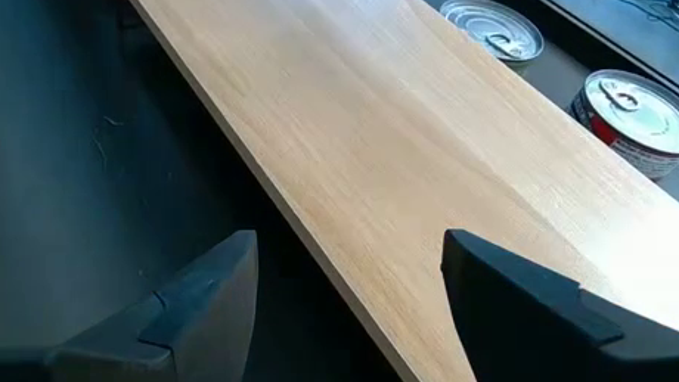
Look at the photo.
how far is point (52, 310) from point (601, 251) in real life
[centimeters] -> about 25.8 cm
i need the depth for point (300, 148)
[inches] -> about 9.5 in
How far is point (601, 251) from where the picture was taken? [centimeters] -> about 24.0 cm
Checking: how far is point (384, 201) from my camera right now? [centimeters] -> about 23.0 cm
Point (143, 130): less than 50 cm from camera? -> yes
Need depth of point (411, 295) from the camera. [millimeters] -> about 203 mm
